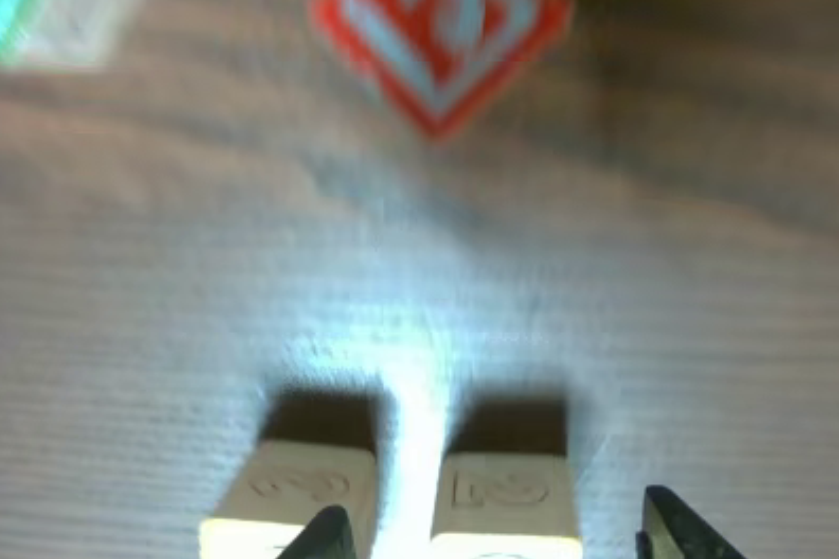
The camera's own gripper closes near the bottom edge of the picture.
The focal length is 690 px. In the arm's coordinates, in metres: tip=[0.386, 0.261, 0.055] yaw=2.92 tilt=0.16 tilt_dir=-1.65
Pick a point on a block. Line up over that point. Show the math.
Block: at (507, 549)
Going straight down, the gripper lands at: (485, 385)
Error right in the picture ≈ 0.005 m
Error up in the picture ≈ -0.023 m
Picture right, in the arm's axes = (cos(yaw), sin(yaw)) = (cos(2.92), sin(2.92)) = (-0.976, 0.220)
Picture up, in the arm's axes = (-sin(yaw), cos(yaw)) = (-0.220, -0.976)
Move = error right × picture right + error up × picture up = 0.005 × (-0.976, 0.220) + (-0.023) × (-0.220, -0.976) = (0.000, 0.024) m
New position = tip + move = (0.386, 0.261) + (0.000, 0.024) = (0.386, 0.285) m
Distance to move = √(0.000² + 0.024²) = 0.024 m
Lined up already (within 0.02 m)? 0.024 ≥ 0.02, so no
